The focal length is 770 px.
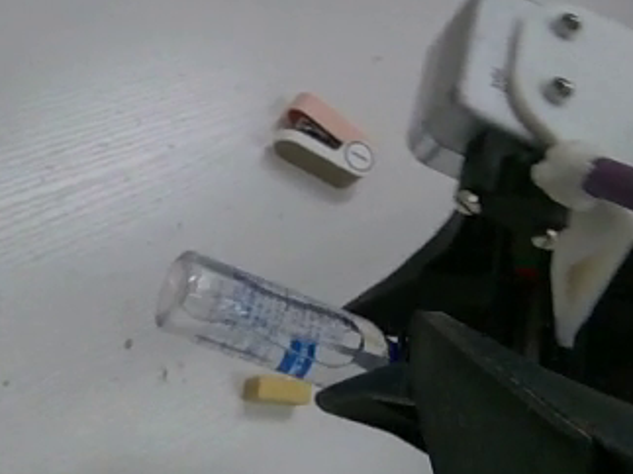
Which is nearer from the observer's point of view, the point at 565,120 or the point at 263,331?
the point at 565,120

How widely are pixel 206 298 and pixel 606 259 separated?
13.9 cm

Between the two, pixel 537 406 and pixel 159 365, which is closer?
pixel 537 406

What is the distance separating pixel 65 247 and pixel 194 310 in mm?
182

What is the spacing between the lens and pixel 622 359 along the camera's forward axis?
21.5 cm

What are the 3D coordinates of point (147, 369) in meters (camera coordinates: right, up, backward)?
(-0.095, -0.075, -0.425)

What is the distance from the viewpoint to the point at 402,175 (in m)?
0.545

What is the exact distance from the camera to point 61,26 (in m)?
0.459

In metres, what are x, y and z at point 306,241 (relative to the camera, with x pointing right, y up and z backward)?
(-0.008, -0.003, -0.494)

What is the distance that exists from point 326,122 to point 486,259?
0.860 ft

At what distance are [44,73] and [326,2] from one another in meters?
0.215

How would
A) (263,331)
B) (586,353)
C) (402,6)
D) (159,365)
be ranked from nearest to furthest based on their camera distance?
(586,353) → (263,331) → (159,365) → (402,6)

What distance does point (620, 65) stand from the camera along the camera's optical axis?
0.580ft

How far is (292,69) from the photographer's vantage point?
528 mm

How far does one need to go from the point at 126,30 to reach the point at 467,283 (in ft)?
1.014

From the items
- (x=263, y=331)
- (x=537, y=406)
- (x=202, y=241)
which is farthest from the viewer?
(x=202, y=241)

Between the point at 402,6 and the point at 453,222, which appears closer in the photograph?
the point at 453,222

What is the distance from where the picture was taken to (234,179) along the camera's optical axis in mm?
484

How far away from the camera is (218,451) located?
0.430m

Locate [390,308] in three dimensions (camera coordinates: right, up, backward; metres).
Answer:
(0.027, -0.027, -0.296)

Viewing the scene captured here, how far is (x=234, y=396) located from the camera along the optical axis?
1.455 ft

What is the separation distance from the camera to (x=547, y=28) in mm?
176

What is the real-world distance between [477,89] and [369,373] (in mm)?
136
